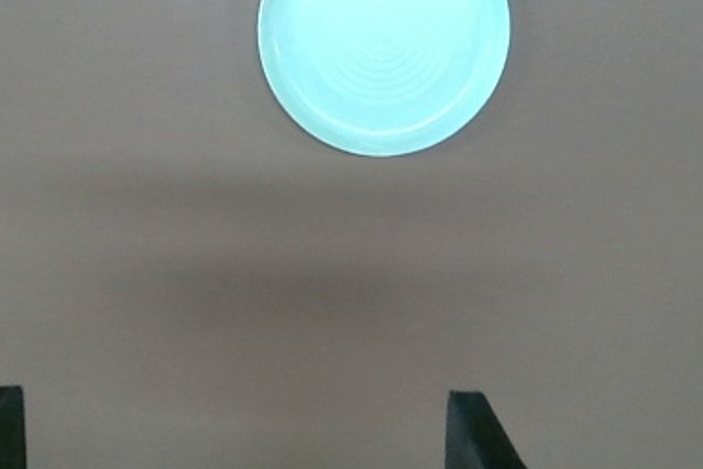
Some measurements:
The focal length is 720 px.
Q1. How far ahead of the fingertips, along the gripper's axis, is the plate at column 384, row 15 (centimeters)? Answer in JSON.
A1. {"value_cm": 37.7}

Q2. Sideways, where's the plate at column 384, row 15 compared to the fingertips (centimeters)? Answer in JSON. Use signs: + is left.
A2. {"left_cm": -8.5}

